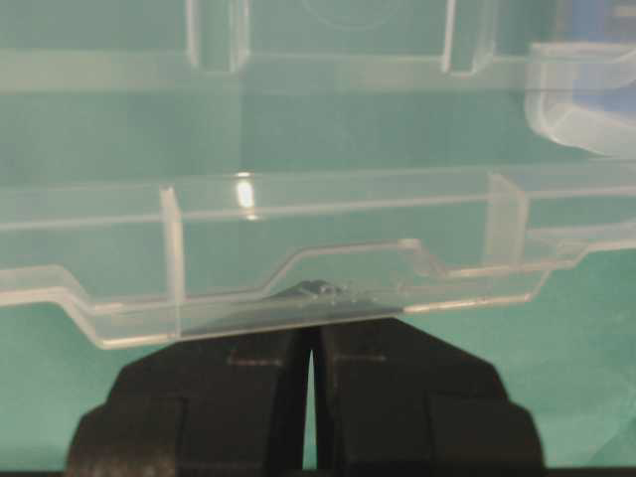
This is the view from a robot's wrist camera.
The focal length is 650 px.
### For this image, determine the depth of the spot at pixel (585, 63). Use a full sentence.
The distance between the camera and the spot at pixel (585, 63) comes out to 31.0 centimetres.

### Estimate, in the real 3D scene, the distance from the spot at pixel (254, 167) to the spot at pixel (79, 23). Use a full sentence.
Measured in 3D, the distance from the spot at pixel (254, 167) to the spot at pixel (79, 23) is 9.6 centimetres.

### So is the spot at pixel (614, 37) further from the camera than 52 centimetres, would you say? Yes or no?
no

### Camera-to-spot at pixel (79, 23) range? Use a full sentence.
As far as I can tell, the spot at pixel (79, 23) is 26.8 centimetres from the camera.

